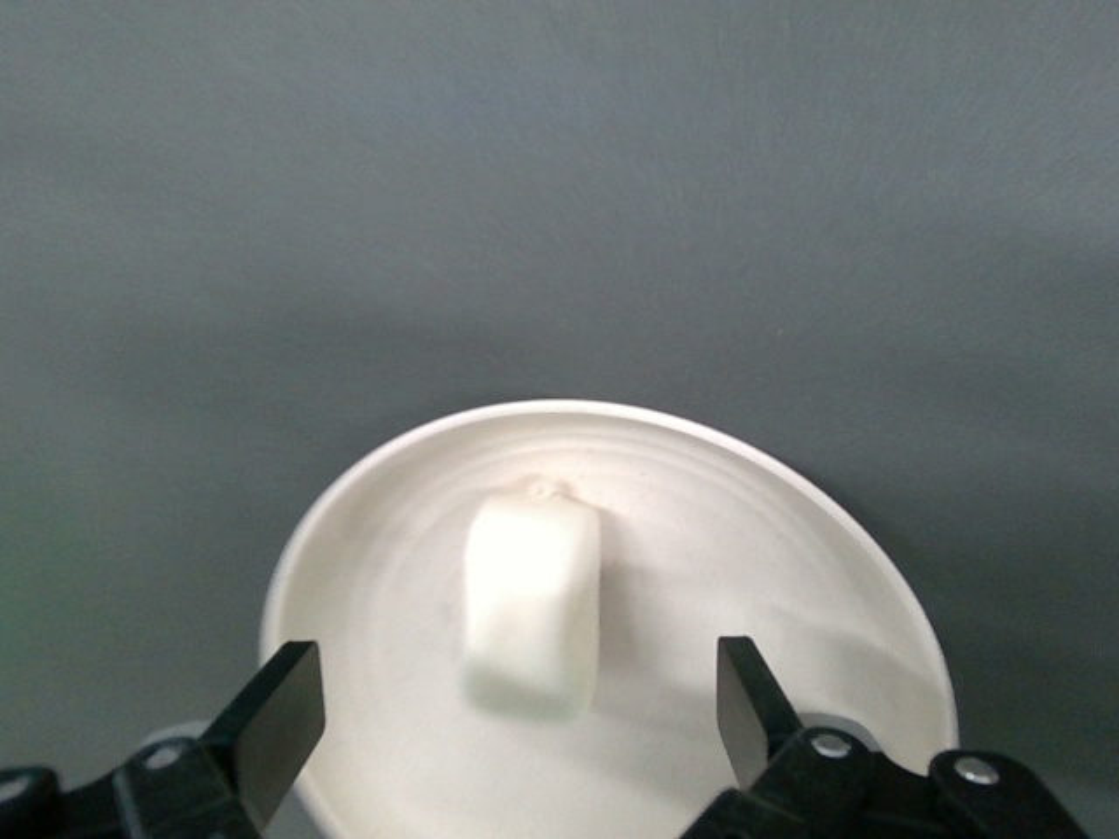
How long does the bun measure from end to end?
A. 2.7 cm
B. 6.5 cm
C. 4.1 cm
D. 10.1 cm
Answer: B
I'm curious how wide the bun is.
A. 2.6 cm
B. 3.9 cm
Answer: B
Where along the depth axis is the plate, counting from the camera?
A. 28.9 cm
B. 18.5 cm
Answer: B
